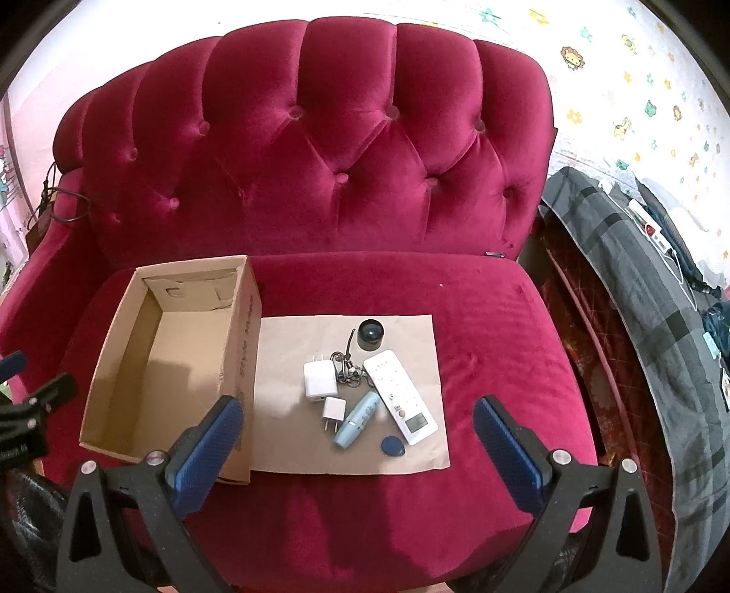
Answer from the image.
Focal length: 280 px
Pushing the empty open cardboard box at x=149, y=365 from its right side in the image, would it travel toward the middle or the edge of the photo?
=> the edge
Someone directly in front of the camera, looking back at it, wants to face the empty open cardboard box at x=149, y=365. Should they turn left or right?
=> right
